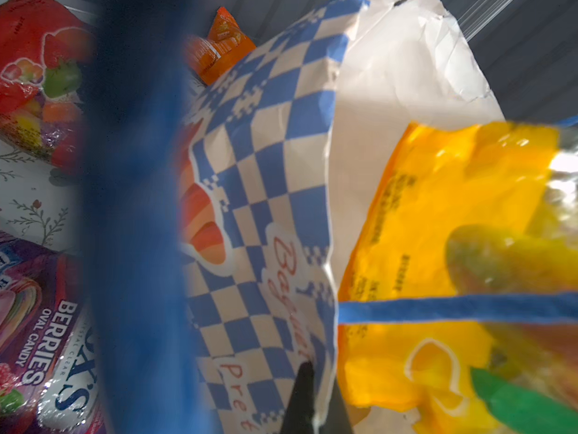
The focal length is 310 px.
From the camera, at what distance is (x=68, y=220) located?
0.995ft

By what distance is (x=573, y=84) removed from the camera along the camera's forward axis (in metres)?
0.518

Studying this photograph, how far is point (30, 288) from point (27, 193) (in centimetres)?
9.0

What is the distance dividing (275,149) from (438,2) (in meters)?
0.128

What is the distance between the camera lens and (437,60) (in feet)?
0.556

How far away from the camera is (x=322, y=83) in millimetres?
74

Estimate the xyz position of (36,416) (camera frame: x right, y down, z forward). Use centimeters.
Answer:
(-16.8, 12.5, 23.2)

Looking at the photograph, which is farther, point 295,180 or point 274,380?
point 274,380

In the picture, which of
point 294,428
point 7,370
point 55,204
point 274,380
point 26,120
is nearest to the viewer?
point 294,428

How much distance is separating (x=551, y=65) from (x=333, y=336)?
73.8 cm

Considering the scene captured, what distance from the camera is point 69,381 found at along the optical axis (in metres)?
0.246

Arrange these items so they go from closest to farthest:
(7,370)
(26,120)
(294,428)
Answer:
(294,428) < (7,370) < (26,120)

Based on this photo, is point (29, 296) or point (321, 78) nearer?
point (321, 78)

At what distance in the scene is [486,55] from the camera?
24.93 inches

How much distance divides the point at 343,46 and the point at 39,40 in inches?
13.38

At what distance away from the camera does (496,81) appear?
62.2cm

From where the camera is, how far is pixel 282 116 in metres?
0.079

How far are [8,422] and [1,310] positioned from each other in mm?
68

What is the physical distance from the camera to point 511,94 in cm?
60.2

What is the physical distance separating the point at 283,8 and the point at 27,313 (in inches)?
20.04

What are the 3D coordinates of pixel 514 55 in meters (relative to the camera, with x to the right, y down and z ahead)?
(0.463, -0.310, 0.590)

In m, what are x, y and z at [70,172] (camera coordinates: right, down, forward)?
(-0.208, -0.041, 0.318)
